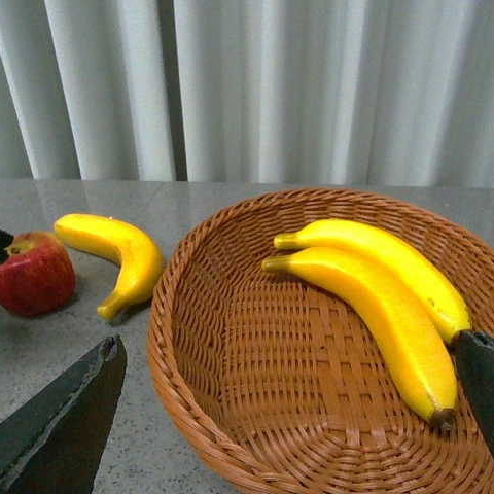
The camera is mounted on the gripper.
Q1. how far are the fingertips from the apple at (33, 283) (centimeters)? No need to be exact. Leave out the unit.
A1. 30

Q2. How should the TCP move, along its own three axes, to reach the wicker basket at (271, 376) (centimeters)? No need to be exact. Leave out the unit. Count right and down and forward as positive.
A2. (1, 14, 12)

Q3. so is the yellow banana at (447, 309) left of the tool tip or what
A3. No.

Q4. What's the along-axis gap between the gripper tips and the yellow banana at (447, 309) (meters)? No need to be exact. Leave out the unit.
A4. 0.16

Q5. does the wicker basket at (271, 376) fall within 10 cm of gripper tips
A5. No.

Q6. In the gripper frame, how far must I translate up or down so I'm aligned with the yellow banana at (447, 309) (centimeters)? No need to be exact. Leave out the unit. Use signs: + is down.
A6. 11

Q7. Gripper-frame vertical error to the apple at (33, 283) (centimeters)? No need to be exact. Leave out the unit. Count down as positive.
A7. 12

